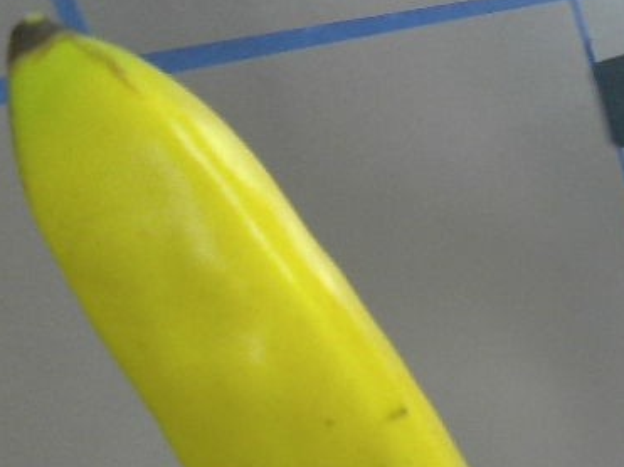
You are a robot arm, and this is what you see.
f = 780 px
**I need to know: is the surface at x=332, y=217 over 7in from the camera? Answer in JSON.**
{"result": true}

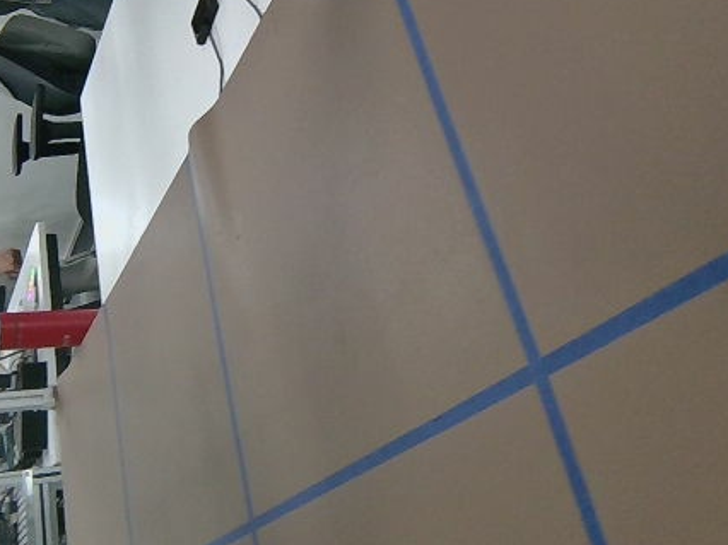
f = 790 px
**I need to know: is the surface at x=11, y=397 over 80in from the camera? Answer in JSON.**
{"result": false}

